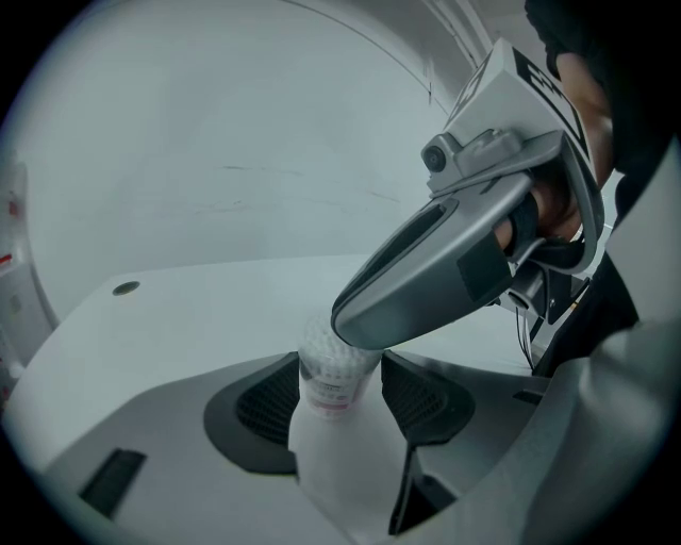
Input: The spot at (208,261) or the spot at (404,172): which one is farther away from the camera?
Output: the spot at (404,172)
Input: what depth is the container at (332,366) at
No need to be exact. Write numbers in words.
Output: eight centimetres
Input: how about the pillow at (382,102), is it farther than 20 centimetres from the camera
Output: not found
